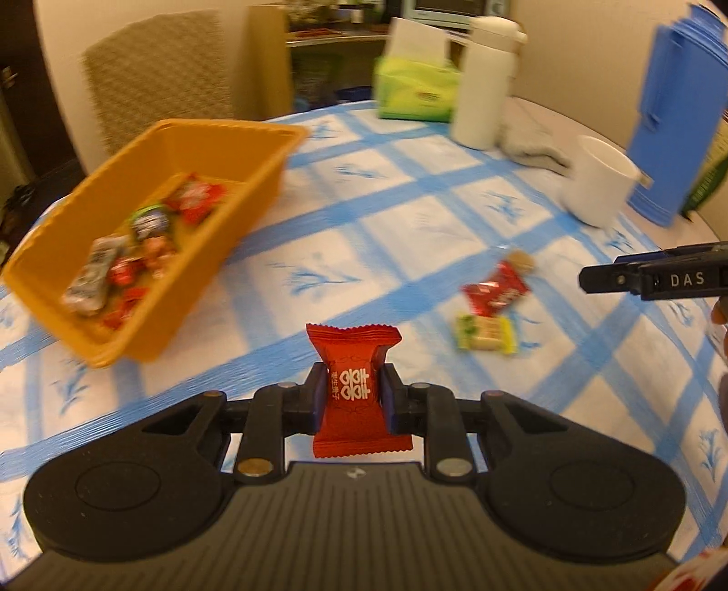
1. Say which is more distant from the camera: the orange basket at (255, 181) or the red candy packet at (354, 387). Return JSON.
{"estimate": "orange basket"}
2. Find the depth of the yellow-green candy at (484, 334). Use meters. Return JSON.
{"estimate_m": 0.223}
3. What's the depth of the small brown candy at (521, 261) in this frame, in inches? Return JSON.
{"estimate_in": 10.5}
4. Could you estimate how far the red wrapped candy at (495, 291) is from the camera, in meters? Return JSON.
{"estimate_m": 0.245}
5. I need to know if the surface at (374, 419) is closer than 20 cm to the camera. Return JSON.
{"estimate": true}
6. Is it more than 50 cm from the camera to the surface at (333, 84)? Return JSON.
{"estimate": true}
